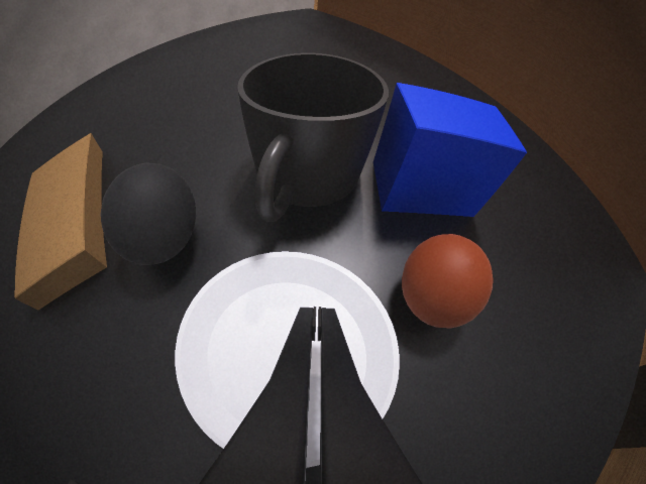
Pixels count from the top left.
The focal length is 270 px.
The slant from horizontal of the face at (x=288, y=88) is 87 deg.
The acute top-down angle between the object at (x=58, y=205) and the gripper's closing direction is 57 deg.
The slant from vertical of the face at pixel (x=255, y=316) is 90 deg.
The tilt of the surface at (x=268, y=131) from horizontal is 88 deg.
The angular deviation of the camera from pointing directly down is 29 deg.
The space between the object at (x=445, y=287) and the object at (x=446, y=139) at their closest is 4.0cm.
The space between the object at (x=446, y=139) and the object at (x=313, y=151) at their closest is 0.8cm.
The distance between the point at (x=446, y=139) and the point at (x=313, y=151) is 7.9cm.
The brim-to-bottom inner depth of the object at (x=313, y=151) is 7.7cm.
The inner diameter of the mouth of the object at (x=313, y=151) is 9.0cm.
